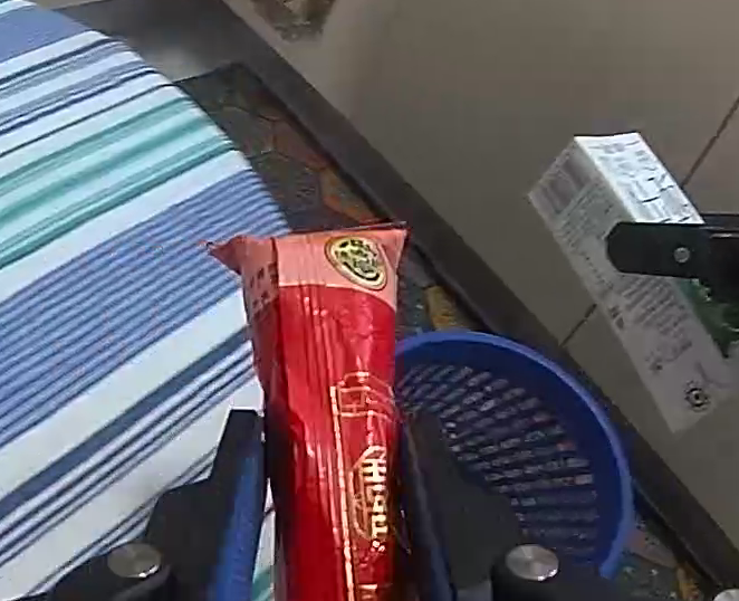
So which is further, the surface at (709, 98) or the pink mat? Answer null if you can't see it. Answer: null
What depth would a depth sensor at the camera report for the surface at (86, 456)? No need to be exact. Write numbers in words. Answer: Eight inches.
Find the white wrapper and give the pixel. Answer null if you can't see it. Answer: null
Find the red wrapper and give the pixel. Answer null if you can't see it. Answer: (361, 549)
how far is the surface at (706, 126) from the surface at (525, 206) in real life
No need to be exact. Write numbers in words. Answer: Ten inches.
